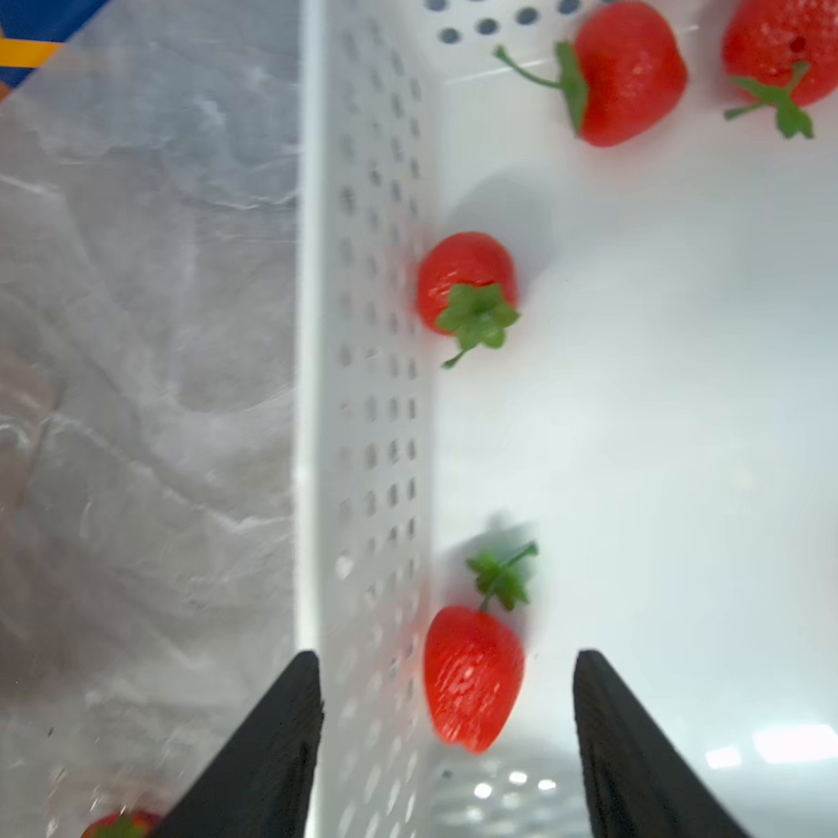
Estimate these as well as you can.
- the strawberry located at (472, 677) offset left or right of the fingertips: 0.8 cm right
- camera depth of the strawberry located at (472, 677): 16.4 cm
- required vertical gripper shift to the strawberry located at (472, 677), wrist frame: 6.4 cm down
